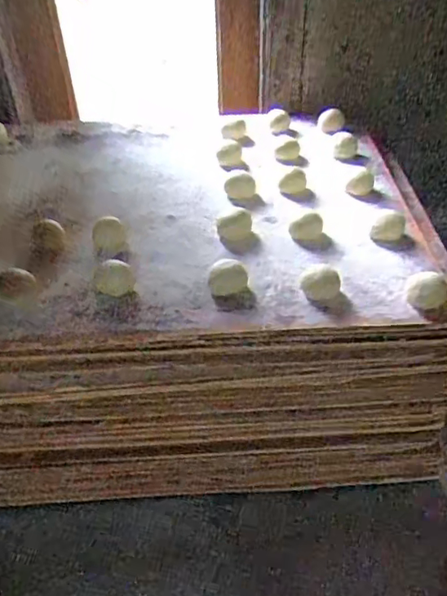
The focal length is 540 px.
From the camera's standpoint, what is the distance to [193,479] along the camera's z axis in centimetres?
53.1

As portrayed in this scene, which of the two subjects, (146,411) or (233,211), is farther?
(233,211)

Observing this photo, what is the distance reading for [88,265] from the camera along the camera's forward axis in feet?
1.612

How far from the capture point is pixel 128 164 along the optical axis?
66.8 centimetres

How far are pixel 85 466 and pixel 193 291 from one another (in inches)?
8.35

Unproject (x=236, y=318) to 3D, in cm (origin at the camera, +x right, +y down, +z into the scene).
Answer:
(1.0, 1.7, 43.3)

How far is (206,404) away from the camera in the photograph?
47.5 centimetres

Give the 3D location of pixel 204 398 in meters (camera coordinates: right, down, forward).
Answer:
(-0.017, 0.089, 0.469)

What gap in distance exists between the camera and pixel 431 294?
1.410 ft

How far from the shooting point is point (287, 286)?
1.525ft

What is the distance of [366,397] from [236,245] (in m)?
0.186

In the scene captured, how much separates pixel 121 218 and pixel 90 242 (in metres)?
0.056

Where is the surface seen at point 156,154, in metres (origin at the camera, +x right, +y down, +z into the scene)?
(-0.081, -0.172, 0.671)

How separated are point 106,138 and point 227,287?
376mm

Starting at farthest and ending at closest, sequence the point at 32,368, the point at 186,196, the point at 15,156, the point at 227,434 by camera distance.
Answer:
1. the point at 15,156
2. the point at 186,196
3. the point at 227,434
4. the point at 32,368

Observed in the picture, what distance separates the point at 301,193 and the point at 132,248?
200 millimetres

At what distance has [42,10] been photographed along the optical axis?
2.440 ft

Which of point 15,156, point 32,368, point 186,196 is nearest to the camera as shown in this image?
point 32,368

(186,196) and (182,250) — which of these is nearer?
(182,250)

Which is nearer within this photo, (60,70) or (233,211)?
(233,211)

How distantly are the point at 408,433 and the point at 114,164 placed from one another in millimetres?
457

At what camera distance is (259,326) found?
42.5cm

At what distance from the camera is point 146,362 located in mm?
441
